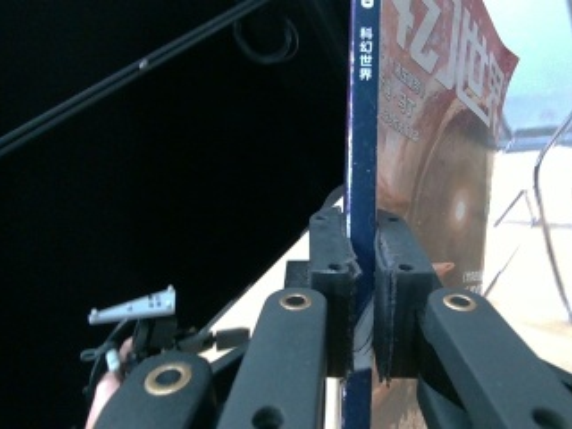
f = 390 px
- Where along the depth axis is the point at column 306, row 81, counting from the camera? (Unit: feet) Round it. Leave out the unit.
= 5
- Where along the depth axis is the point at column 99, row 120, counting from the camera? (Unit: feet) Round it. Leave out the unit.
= 4
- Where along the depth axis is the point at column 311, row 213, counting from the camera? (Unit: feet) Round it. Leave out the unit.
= 6
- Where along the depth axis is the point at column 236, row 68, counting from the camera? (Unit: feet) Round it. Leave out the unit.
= 5
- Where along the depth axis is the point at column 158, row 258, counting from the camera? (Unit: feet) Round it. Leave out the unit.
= 5
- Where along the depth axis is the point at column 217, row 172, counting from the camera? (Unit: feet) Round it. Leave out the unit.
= 5
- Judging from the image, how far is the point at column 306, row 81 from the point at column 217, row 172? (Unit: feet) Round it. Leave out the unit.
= 2
